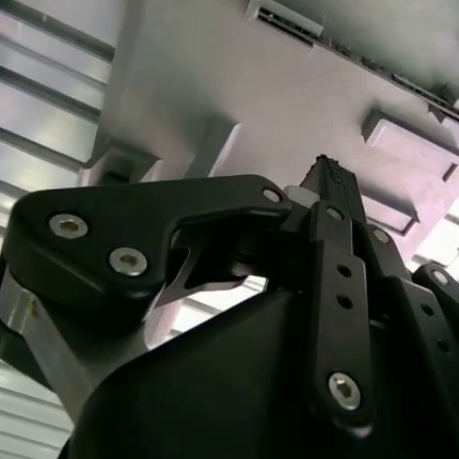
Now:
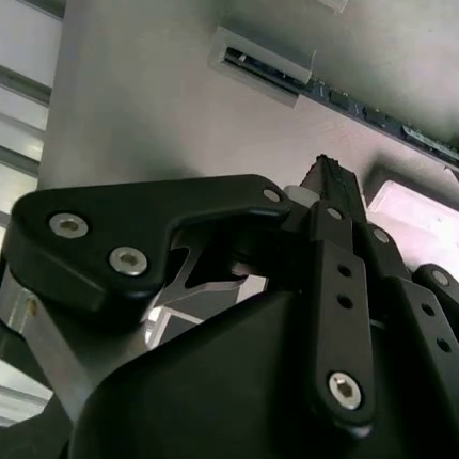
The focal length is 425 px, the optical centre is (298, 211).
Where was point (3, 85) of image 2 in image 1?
[75, 45]
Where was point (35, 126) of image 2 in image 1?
[99, 80]
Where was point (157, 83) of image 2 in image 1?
[200, 41]
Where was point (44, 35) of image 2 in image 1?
[111, 3]
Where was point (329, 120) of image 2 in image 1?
[335, 71]
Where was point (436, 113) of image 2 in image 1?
[420, 65]
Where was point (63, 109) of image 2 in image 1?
[123, 63]
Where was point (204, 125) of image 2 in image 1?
[236, 76]
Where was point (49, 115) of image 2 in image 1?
[111, 68]
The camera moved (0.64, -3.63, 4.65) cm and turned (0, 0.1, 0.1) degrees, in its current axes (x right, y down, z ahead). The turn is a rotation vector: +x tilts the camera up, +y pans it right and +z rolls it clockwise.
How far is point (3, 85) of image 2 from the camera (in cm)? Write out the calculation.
In image 1: (75, 45)
Lens distortion: too large to triangulate
Depth ≈ 18.5 cm
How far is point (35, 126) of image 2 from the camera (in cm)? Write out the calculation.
In image 1: (99, 80)
Lens distortion: small
With the camera's turn undone = (99, 80) rotated by (0, -0.1, -0.1) degrees = (98, 80)
Parallax in x = 98 − 35 = 63 px
Pixels from centre = 98 − 298 = -200 px
Depth = (focal length × move right − pixels from centre × move ahead) / parallax = (425 × 0.64 − (-200) × 4.65) / 63 = (272 − (-930)) / 63 = 1202 / 63 = 19.1 cm
